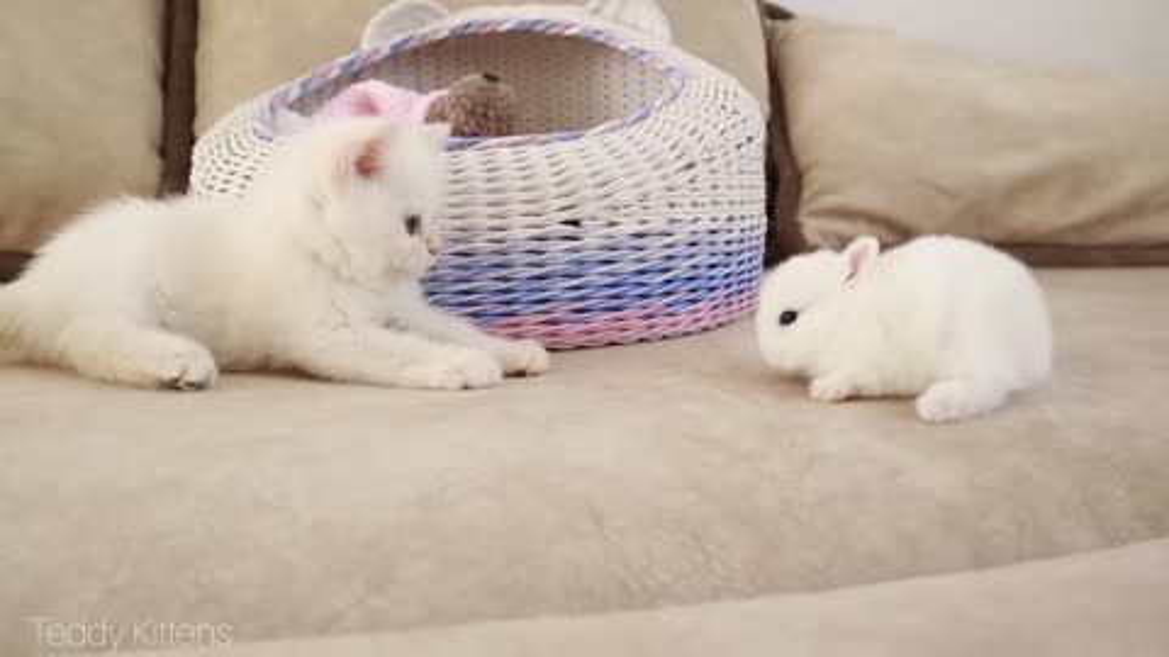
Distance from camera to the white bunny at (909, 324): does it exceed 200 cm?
No.
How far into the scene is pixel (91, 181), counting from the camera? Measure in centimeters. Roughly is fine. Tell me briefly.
Measured from the camera, pixel (91, 181) is 120 cm away.
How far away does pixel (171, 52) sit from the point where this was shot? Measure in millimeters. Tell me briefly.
The z-distance from the camera to pixel (171, 52) is 1295 mm.
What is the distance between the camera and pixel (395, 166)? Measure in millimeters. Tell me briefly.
From the viewpoint of this photo, pixel (395, 166) is 938 mm away.
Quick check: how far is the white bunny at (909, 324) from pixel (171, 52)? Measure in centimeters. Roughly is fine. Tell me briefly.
The Euclidean distance from the white bunny at (909, 324) to pixel (171, 52) measures 65 cm.
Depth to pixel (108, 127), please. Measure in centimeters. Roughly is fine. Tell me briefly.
From the lens, pixel (108, 127) is about 122 cm away.
